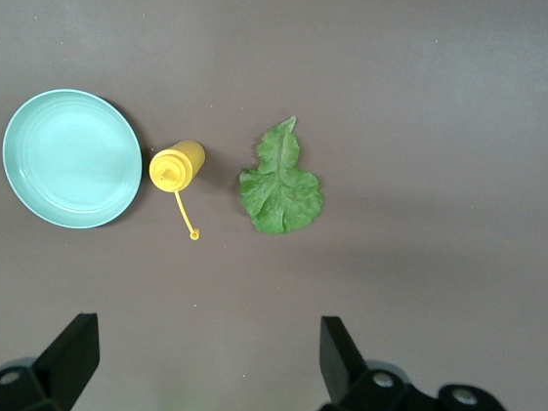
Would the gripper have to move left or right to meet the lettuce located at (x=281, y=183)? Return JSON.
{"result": "right"}

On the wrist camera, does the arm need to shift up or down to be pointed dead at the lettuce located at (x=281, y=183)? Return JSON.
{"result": "up"}

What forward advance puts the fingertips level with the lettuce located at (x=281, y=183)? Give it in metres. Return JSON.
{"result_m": 0.385}

